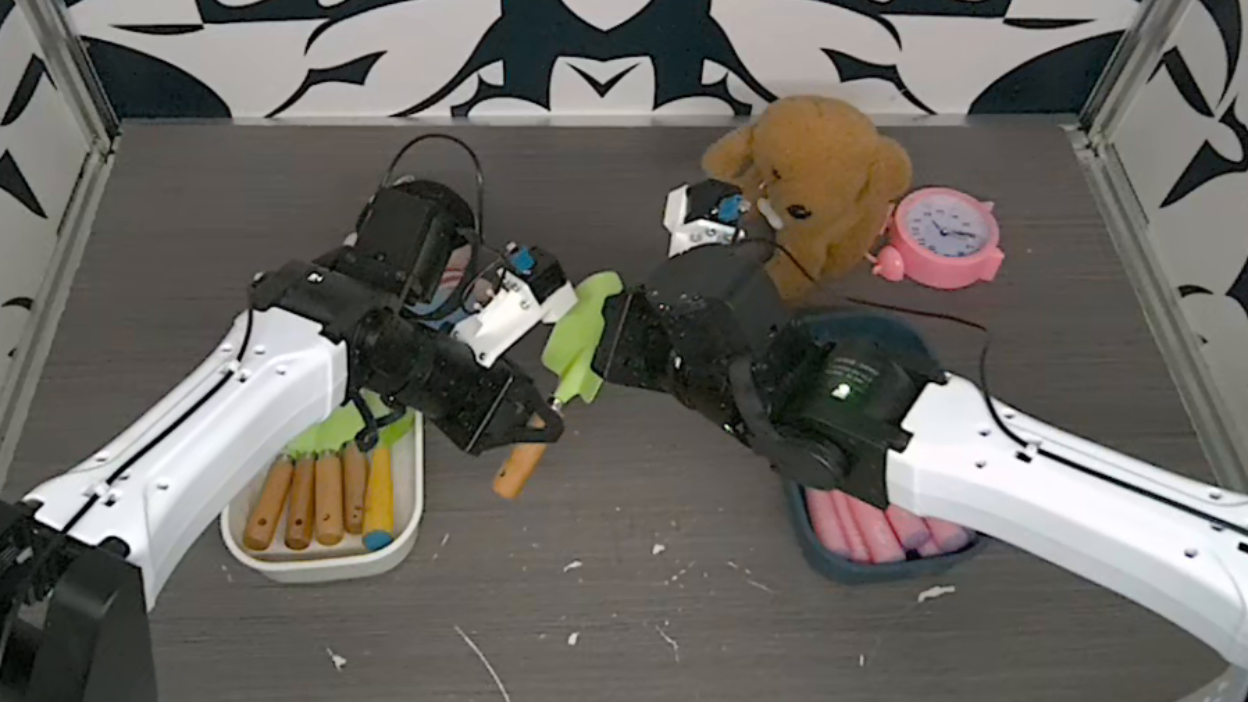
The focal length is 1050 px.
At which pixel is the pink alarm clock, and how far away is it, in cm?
(936, 237), 110.1 cm
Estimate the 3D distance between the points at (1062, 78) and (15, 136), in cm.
115.6
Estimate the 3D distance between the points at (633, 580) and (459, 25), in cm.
61.3
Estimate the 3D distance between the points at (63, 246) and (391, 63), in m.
0.420
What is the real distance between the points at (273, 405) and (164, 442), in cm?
5.9
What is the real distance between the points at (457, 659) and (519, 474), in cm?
17.4
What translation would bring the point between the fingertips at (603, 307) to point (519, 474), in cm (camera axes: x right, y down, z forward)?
-6.5, 13.0, 1.7
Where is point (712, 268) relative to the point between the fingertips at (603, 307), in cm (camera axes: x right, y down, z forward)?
5.2, -3.7, -21.0
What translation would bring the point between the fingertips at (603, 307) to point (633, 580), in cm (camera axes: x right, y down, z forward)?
2.9, 23.8, 9.7
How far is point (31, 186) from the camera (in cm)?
113.3
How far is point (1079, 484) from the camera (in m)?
0.496
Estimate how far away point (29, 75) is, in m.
1.125
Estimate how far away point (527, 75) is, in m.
1.224
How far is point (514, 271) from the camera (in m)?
0.759
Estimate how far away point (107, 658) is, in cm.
43.9
